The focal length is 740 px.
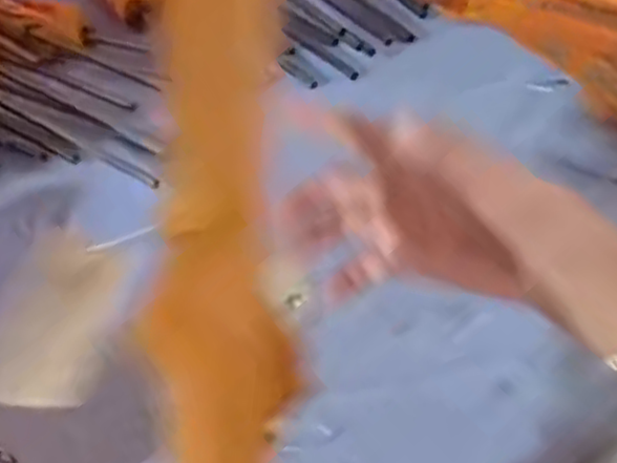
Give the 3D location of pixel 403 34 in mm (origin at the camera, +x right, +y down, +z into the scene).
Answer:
(91, -194, 736)

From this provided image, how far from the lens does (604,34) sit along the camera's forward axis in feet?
2.28

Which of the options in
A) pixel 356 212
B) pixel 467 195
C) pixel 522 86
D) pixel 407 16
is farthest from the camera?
pixel 407 16

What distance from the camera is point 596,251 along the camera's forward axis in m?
0.34

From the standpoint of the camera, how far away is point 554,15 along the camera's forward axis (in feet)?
2.43

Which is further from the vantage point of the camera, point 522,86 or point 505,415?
point 522,86

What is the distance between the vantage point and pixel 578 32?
710mm

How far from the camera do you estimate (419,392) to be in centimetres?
41.2

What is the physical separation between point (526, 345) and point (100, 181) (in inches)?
12.40

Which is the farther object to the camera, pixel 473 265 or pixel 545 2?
pixel 545 2

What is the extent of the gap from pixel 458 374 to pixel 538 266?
9.6 centimetres

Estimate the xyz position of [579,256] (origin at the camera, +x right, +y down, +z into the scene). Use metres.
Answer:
(0.117, 0.011, 0.342)

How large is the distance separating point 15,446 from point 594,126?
0.47 metres

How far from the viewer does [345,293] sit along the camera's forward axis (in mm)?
388

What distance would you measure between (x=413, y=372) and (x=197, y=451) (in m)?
0.21

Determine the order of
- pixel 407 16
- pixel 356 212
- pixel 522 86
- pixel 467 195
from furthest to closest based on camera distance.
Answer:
pixel 407 16, pixel 522 86, pixel 356 212, pixel 467 195

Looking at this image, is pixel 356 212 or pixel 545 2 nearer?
pixel 356 212

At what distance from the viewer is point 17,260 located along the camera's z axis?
50.7cm

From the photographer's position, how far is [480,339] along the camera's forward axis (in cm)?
43.1

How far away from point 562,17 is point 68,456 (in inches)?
23.73

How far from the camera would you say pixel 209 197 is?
26.4 centimetres

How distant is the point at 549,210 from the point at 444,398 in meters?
0.13

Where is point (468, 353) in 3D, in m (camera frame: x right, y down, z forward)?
(0.088, 0.067, 0.428)
